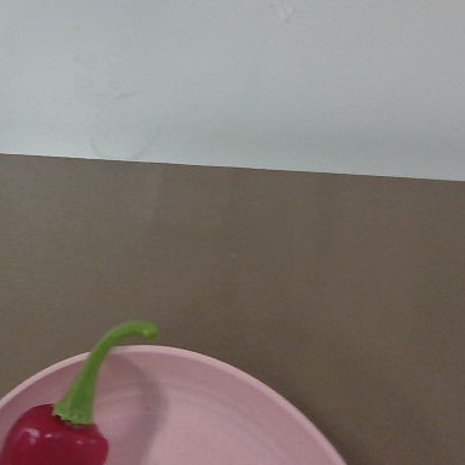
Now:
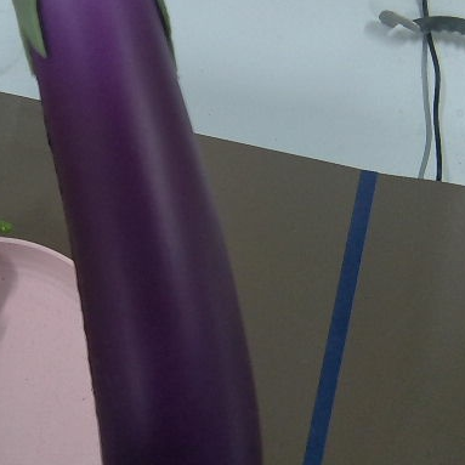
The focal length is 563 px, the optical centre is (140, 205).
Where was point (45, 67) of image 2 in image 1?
moved
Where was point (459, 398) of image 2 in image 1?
out of view
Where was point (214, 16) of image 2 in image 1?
[391, 57]
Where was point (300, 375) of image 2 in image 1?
out of view
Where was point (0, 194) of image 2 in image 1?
[139, 290]
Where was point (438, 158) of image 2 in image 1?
out of view
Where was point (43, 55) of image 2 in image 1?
moved
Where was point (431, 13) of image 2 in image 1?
out of view
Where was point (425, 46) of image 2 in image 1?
out of view
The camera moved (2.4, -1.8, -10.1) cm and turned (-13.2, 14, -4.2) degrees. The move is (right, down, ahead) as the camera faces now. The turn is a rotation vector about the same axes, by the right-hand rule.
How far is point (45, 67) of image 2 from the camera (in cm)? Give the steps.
Match in image 1: it moved, so can't triangulate
Estimated depth: about 11.2 cm
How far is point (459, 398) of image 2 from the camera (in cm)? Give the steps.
Match in image 1: out of view, so can't triangulate
Estimated depth: about 32.7 cm
